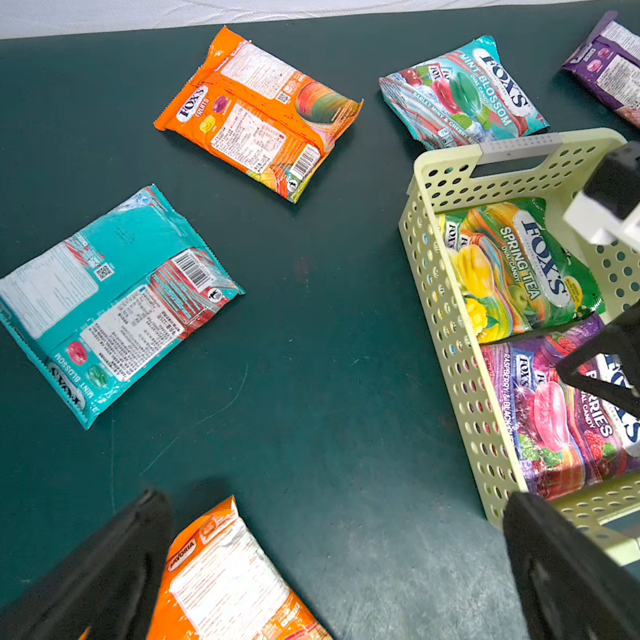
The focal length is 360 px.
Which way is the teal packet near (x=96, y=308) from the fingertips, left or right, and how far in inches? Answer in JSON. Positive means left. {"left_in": 7.4}
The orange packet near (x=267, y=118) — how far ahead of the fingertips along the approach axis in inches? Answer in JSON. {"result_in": 13.1}
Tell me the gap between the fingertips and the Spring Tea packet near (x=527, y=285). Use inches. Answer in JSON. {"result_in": 11.9}
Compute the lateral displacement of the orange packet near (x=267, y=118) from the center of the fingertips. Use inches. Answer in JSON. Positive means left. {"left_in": 2.7}
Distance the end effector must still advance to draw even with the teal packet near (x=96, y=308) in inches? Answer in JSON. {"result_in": 7.4}
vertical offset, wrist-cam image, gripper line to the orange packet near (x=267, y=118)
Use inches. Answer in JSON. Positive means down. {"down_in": -3.4}
